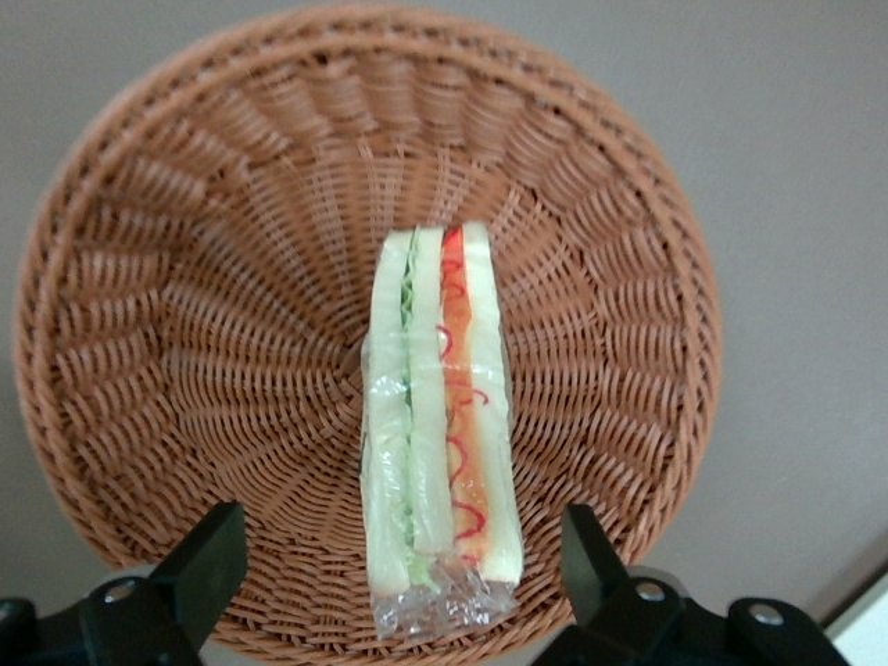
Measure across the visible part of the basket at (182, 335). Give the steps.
Actual size: about 28.8 cm
Edge pixels: (15, 335), (719, 335)
Size in pixels = 719 - 15 = 704 px
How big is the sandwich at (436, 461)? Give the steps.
Actual size: about 15.4 cm
Edge pixels: (416, 228), (451, 633)
Size in pixels = sqrt((451 - 416)^2 + (633 - 228)^2) = 407 px
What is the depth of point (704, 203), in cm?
26.5
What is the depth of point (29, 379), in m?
0.22
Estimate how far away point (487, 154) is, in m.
0.24
